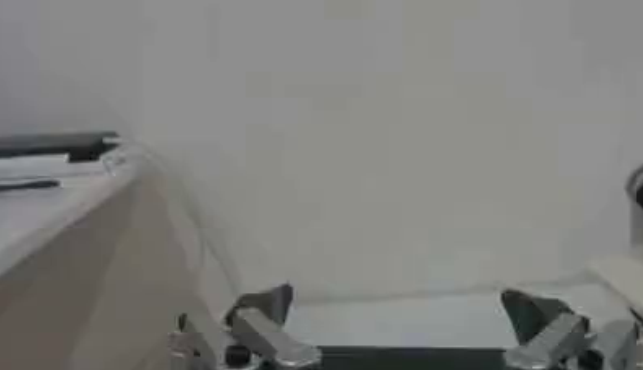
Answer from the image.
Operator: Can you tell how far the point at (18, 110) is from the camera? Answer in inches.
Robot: About 26.5 inches
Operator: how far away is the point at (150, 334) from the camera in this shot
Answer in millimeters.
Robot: About 726 millimeters
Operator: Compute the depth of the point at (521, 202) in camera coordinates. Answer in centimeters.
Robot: About 61.6 centimeters
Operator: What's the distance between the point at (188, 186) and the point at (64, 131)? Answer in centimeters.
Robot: About 16.1 centimeters
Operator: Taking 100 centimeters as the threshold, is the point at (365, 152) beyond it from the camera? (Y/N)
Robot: N
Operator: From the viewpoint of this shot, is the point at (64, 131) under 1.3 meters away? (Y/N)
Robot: Y
